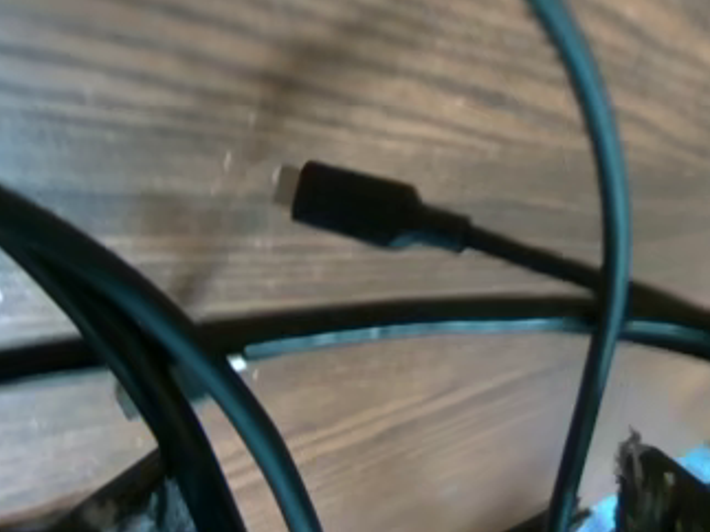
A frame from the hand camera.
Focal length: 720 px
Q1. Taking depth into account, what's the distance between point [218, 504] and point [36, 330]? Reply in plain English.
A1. The vector from point [218, 504] to point [36, 330] has a length of 7.0 centimeters.

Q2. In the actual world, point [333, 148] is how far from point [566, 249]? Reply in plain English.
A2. The distance of point [333, 148] from point [566, 249] is about 13.2 centimeters.

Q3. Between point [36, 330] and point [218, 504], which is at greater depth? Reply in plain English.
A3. Between point [36, 330] and point [218, 504], the more distant from the lens is point [36, 330].

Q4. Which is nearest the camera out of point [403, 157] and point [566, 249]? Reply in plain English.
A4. Comparing point [403, 157] and point [566, 249], the smaller distance from the camera belongs to point [403, 157].

